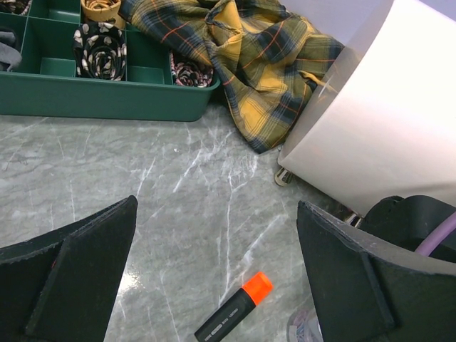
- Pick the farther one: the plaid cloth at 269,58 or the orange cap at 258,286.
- The plaid cloth.
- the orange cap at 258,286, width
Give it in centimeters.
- Approx. 3.1 cm.
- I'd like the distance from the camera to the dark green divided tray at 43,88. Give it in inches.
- Approx. 12.6 in.
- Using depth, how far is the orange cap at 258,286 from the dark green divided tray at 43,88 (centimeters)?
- Approx. 34.5 cm.
